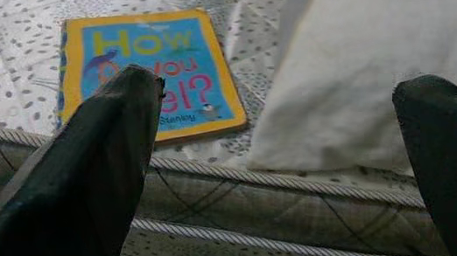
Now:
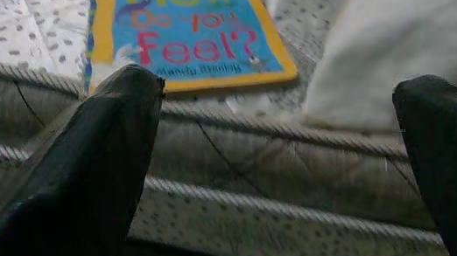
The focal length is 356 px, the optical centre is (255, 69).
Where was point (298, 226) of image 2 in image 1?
[253, 249]
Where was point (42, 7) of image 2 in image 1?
[17, 62]
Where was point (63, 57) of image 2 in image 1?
[37, 114]
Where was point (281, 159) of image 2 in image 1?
[230, 199]
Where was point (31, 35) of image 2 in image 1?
[8, 93]
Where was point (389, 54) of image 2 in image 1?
[316, 109]
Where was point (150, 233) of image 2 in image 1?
[129, 255]
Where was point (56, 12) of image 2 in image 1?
[30, 67]
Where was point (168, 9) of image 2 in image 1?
[132, 59]
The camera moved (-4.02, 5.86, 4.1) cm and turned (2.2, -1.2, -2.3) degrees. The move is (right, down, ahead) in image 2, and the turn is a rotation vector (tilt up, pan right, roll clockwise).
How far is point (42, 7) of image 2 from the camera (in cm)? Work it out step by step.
Match in image 1: (17, 62)
Lens distortion: small
Without the rotation = (17, 62) rotated by (-2.2, 1.2, 2.3) degrees = (28, 66)
Shift in y = 66 − 7 = 59 px
Pixels from centre = 66 − 69 = -3 px
Depth = (focal length × move down − pixels from centre × move ahead) / shift = (356 × 5.86 − (-3) × 4.1) / 59 = (2086.16 − (-12.3)) / 59 = 2098.46 / 59 = 35.6 cm
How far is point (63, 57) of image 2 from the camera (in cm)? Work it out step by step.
Match in image 1: (37, 114)
Lens distortion: small
Without the rotation = (37, 114) rotated by (-2.2, 1.2, 2.3) degrees = (44, 119)
Shift in y = 119 − 57 = 62 px
Pixels from centre = 119 − 69 = 50 px
Depth = (focal length × move down − pixels from centre × move ahead) / shift = (356 × 5.86 − 50 × 4.1) / 62 = (2086.16 − 205) / 62 = 1881.16 / 62 = 30.3 cm
